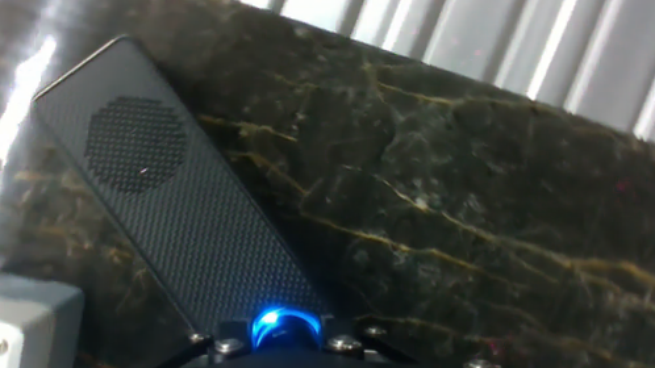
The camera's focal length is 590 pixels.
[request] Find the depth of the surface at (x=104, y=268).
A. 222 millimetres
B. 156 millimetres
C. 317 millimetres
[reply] C
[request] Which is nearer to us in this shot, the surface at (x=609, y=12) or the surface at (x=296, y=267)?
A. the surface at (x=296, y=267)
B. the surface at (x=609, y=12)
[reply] A
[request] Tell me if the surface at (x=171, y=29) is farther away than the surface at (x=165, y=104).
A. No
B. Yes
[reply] B
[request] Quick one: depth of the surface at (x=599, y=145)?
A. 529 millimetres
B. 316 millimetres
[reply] B
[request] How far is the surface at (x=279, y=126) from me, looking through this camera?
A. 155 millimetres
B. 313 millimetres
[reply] B
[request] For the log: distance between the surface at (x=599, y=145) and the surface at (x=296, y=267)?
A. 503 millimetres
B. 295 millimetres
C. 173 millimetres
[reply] C
